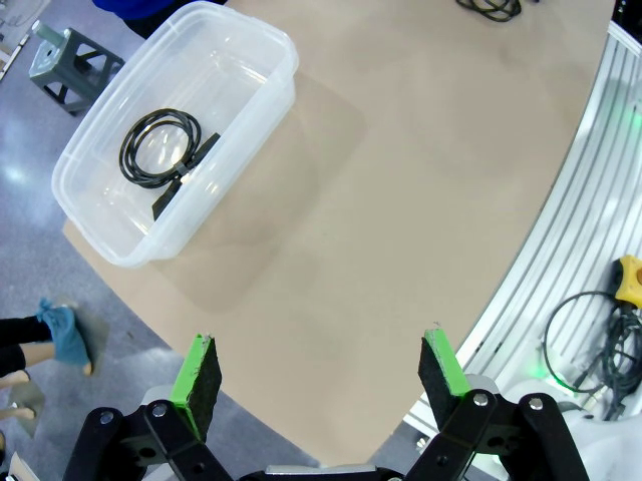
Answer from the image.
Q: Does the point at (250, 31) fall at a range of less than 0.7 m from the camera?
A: Yes.
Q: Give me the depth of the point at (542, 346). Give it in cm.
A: It's roughly 52.7 cm from the lens.
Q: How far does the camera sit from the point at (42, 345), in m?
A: About 1.202 m.
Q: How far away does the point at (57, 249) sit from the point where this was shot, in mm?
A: 1534 mm or so.
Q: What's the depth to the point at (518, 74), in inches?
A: Close to 17.5 in.
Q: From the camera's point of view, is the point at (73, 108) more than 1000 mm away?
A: Yes.
